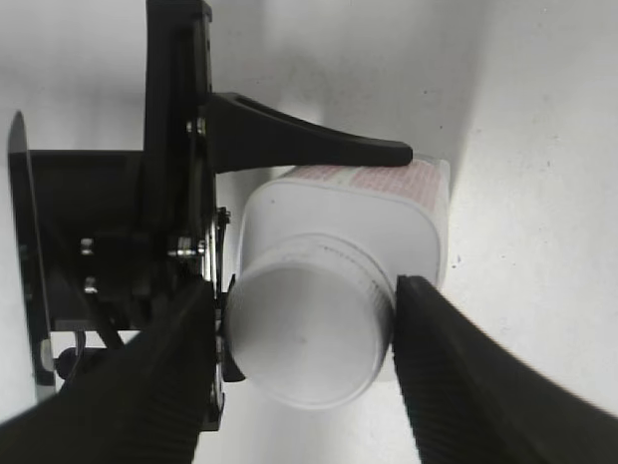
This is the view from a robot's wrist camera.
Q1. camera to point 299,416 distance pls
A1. Approximately 11.0 inches.

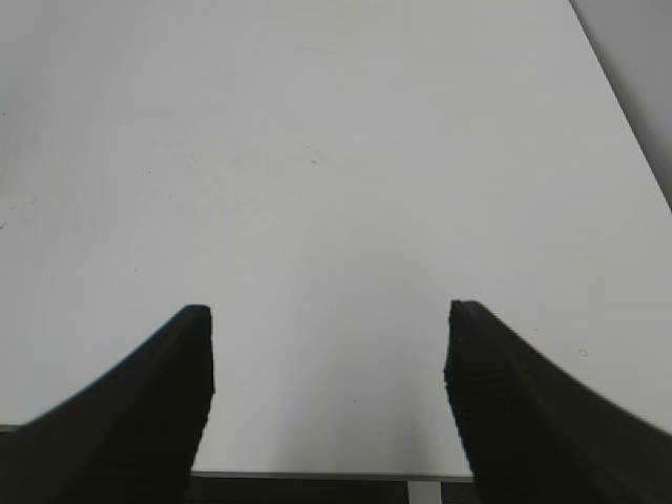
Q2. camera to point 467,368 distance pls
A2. Approximately 4.2 inches.

